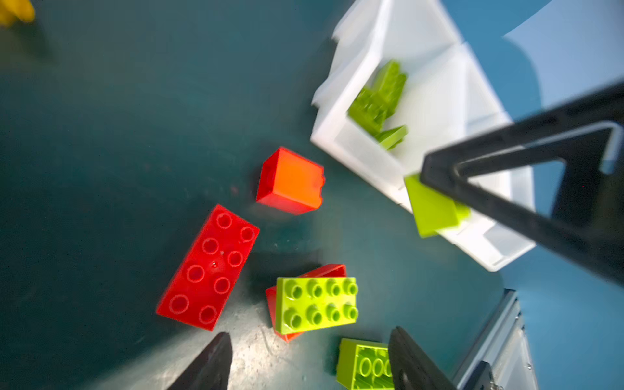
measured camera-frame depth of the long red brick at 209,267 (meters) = 0.130
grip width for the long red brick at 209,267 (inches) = 1.3
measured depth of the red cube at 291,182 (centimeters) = 15.4
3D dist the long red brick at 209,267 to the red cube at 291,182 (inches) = 2.8
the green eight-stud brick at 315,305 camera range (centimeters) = 14.9
